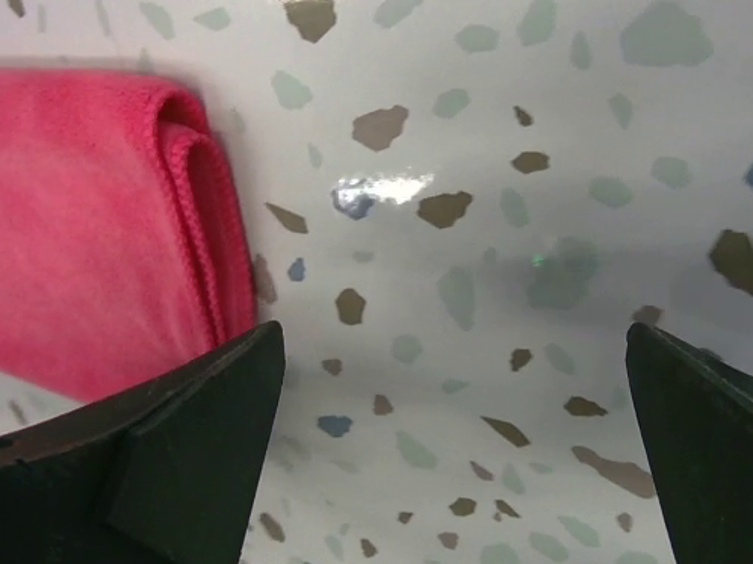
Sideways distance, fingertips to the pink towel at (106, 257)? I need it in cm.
14.0cm to the left
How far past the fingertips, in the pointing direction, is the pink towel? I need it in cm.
approx. 7.1cm
